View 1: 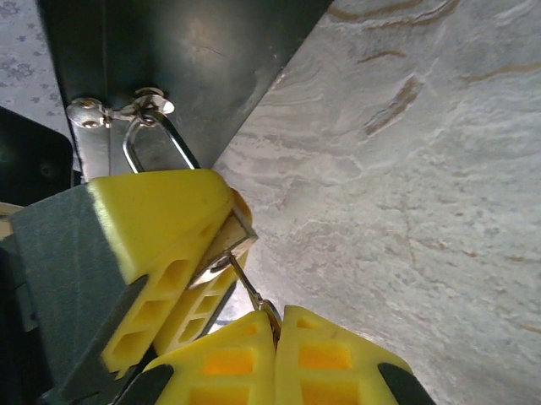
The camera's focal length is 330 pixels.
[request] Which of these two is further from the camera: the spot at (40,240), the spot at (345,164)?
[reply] the spot at (345,164)
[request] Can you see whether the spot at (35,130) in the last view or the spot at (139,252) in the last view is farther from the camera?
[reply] the spot at (35,130) in the last view
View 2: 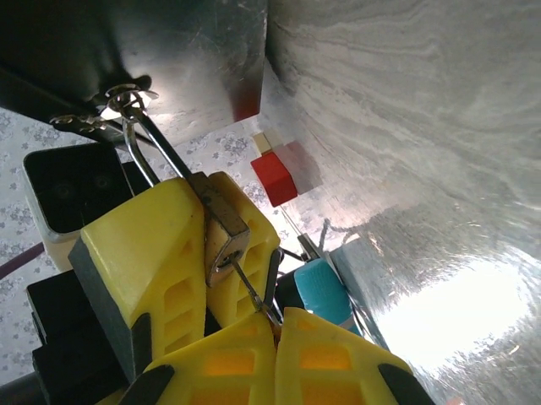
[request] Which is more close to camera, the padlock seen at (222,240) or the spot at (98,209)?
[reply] the padlock seen at (222,240)
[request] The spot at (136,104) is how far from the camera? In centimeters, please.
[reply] 12.2 cm
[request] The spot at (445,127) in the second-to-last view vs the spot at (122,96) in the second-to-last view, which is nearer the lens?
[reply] the spot at (445,127) in the second-to-last view
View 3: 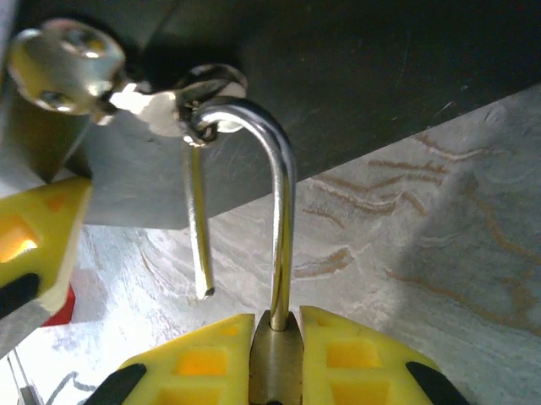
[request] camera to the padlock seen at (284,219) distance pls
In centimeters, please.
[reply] 7.4 cm
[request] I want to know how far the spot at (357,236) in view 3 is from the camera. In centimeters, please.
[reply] 9.9 cm
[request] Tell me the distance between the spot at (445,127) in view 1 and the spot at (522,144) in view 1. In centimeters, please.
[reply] 1.8 cm
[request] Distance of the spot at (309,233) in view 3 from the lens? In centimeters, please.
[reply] 11.3 cm
